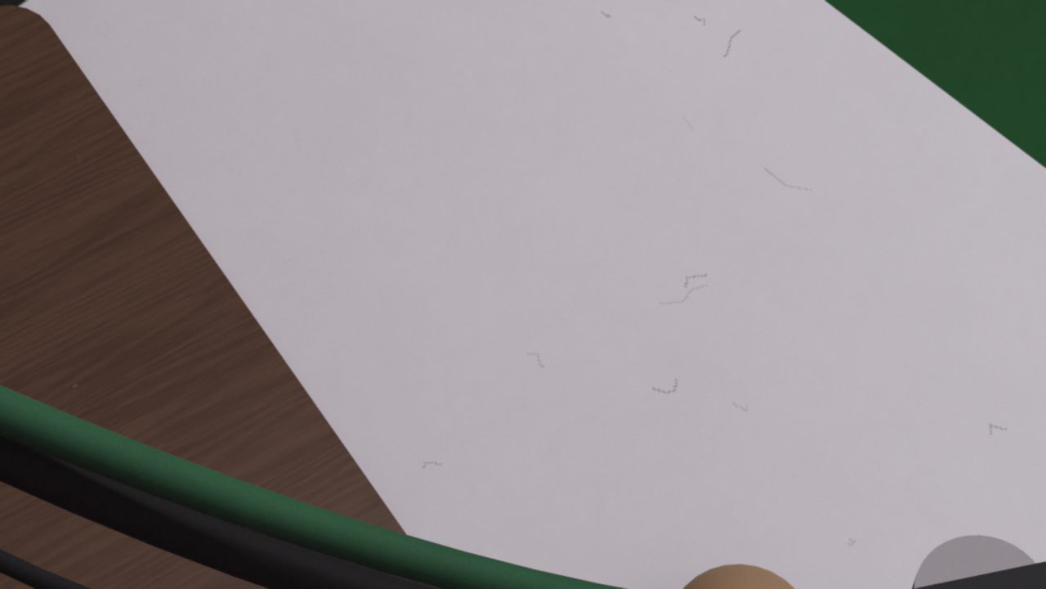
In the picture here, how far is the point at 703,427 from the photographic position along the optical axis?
75.6cm

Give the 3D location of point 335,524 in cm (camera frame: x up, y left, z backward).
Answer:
(-4.3, 3.5, -50.2)

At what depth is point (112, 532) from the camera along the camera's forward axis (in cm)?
73.4

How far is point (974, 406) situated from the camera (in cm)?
76.1

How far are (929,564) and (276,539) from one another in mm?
127

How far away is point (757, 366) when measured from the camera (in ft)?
2.52

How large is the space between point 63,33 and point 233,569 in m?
0.35

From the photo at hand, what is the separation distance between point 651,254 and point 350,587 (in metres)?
0.28

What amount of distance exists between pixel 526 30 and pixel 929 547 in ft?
0.69

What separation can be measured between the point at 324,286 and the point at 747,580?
0.541 feet

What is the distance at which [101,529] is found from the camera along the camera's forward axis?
0.73 m

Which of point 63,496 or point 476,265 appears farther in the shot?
point 476,265

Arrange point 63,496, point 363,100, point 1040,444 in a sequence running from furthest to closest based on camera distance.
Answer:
point 363,100
point 1040,444
point 63,496

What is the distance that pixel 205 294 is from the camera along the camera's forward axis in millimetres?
775

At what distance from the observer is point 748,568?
69.6 centimetres

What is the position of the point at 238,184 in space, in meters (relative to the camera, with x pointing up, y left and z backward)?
(0.033, 0.085, -0.797)

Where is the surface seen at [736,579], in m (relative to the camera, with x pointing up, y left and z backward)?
(-0.074, -0.055, -0.690)

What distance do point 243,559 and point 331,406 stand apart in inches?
9.80

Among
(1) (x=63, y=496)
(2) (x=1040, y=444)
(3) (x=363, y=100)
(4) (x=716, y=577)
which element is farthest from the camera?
(3) (x=363, y=100)

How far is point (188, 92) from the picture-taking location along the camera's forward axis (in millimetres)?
814

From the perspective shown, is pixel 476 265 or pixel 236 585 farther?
pixel 476 265

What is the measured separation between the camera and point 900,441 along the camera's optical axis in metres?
0.76
